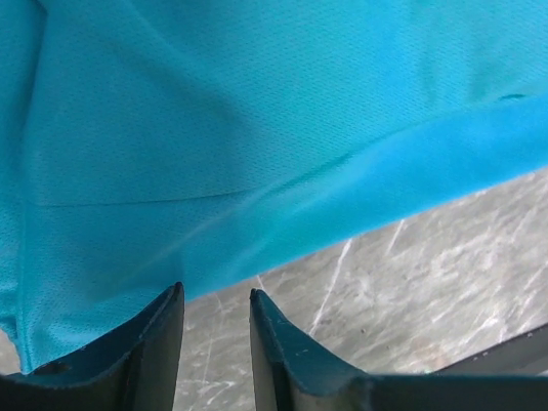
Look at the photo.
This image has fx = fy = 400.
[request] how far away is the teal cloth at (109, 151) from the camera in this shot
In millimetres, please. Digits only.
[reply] 117
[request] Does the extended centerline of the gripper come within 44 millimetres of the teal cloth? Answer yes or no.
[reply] No.
